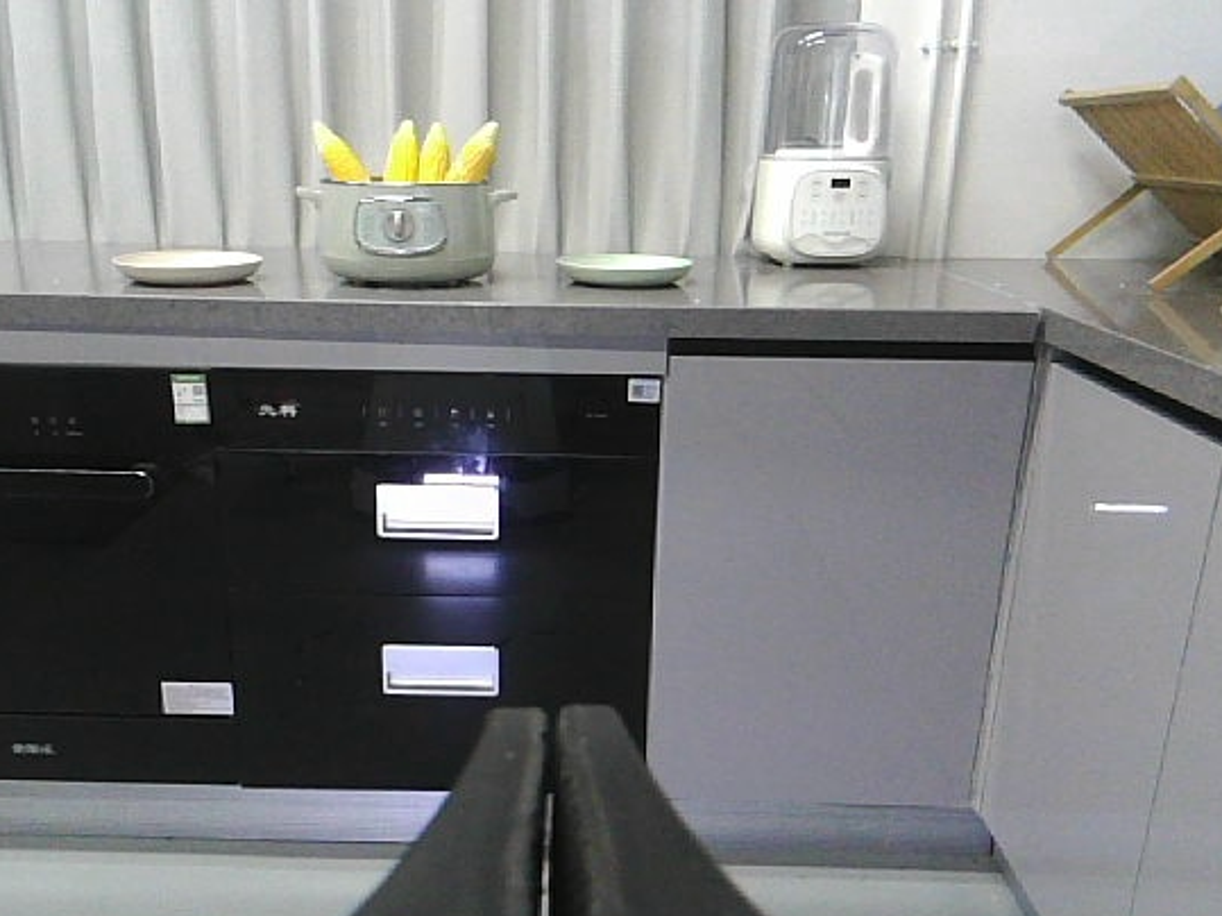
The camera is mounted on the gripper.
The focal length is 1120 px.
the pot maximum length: 0.8 ft
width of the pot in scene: 0.4 ft
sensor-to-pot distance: 4.8 ft
